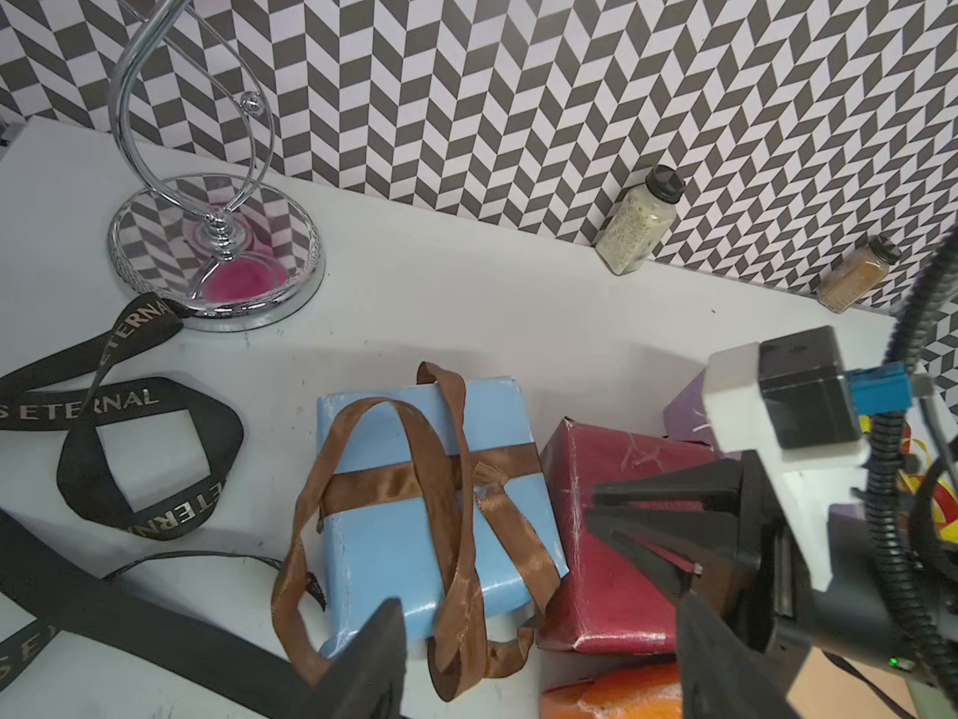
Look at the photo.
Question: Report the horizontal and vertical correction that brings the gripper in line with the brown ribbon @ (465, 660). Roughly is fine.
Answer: left by 2 centimeters, then down by 17 centimeters

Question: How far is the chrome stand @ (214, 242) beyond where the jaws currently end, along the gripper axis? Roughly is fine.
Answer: 31 centimeters

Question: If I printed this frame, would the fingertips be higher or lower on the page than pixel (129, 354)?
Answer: lower

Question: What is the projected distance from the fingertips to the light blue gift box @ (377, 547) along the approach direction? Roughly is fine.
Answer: 11 centimeters

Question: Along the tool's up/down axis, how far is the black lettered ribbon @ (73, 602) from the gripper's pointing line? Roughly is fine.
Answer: down by 14 centimeters

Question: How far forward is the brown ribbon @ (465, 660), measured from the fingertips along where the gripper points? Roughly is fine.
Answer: 8 centimeters

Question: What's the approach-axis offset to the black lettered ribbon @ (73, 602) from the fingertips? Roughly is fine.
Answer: 10 centimeters

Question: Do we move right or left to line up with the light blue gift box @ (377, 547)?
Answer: left

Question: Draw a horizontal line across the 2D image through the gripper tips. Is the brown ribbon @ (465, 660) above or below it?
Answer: below

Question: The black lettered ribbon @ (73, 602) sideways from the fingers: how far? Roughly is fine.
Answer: left by 24 centimeters

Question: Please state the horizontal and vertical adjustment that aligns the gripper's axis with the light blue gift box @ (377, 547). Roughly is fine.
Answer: left by 7 centimeters, then down by 12 centimeters

